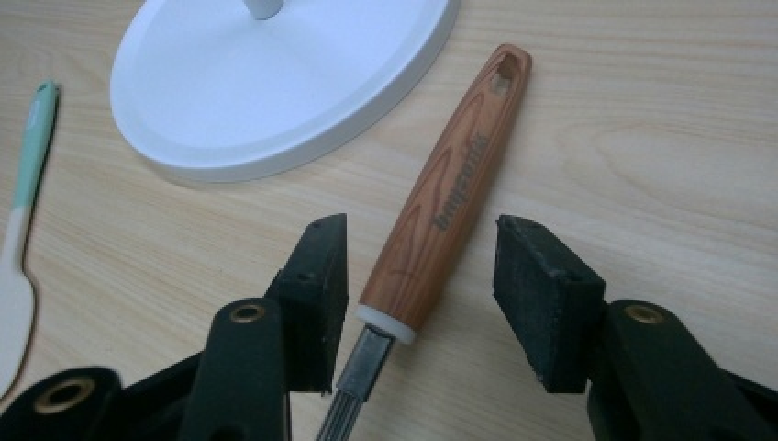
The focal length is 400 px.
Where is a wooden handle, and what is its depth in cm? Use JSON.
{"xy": [430, 232], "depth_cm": 13.0}
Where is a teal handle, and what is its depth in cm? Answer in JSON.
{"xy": [39, 127], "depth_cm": 24.4}
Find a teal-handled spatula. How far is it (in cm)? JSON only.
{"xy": [21, 298], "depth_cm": 19.7}
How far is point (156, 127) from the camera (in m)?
0.21
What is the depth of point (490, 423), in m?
0.12
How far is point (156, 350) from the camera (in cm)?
16.4
